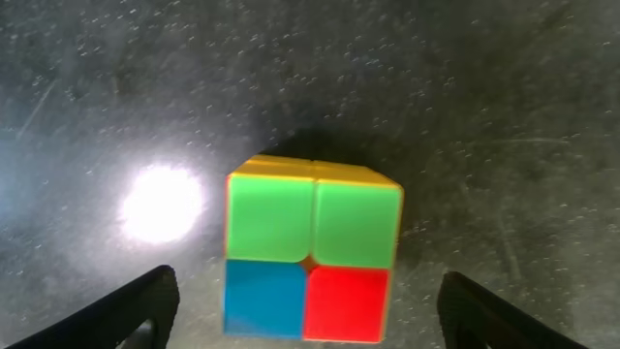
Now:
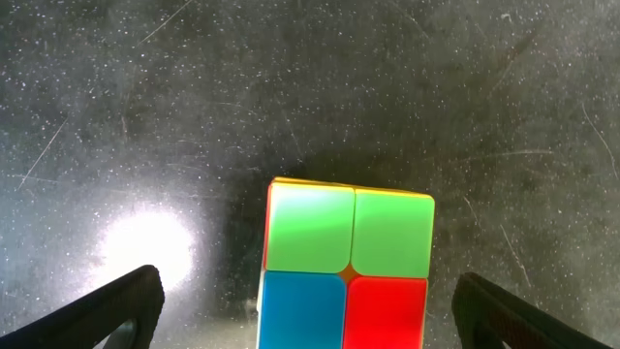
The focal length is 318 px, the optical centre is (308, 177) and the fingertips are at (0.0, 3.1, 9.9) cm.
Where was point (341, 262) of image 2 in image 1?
[301, 251]
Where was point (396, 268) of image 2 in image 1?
[362, 258]
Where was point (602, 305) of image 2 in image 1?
[591, 302]
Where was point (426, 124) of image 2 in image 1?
[431, 103]
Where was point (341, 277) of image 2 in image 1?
[301, 266]
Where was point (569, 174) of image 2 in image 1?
[581, 166]
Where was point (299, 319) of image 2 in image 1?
[257, 304]
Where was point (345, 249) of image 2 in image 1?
[305, 239]
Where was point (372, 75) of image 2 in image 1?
[376, 45]
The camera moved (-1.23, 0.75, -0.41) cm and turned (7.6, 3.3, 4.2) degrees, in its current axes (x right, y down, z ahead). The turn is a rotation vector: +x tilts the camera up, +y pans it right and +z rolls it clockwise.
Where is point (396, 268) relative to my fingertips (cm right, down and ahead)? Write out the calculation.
Match in image 1: (362, 258)
Lens distortion: small
With the camera's turn undone = (362, 258) rotated by (-7.6, -3.3, -4.2) degrees = (353, 300)
Disparity in x = 353 − 396 = -43 px
Pixels from centre = 353 − 308 = 45 px
Depth = (focal length × move right − pixels from centre × move ahead) ÷ disparity = (318 × (-1.23) − 45 × (-0.41)) ÷ (-43) = (-391.14 − (-18.45)) ÷ (-43) = -372.69 ÷ (-43) = 8.7 cm
Right of the camera = (x − centre x) × depth ÷ focal length = (396 − 308) × 8.7 ÷ 318 = 2.4 cm
Down from the camera = (y − centre y) × depth ÷ focal length = (268 − 177) × 8.7 ÷ 318 = 2.5 cm
Offset = (right, down, depth) − fingertips = (2.4, 2.5, 8.7) − (0.0, 3.1, 9.9) = (2.4, -0.6, -1.2) cm
Would the fingertips close on that exact spot? maybe
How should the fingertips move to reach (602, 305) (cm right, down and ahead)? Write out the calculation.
Match in image 1: (591, 302)
Lens distortion: small
With the camera's turn undone = (591, 302) rotated by (-7.6, -3.3, -4.2) degrees = (584, 325)
Disparity in y = 325 − 305 = 20 px
Pixels from centre = 325 − 177 = 148 px
Depth = (focal length × move down − pixels from centre × move ahead) ÷ disparity = (318 × 0.75 − 148 × (-0.41)) ÷ 20 = (238.5 − (-60.68)) ÷ 20 = 299.18 ÷ 20 = 15.0 cm
Right of the camera = (x − centre x) × depth ÷ focal length = (602 − 308) × 15.0 ÷ 318 = 13.9 cm
Down from the camera = (y − centre y) × depth ÷ focal length = (305 − 177) × 15.0 ÷ 318 = 6.0 cm
Offset = (right, down, depth) − fingertips = (13.9, 6.0, 15.0) − (0.0, 3.1, 9.9) = (13.9, 2.9, 5.1) cm
Would the fingertips close on that exact spot? no
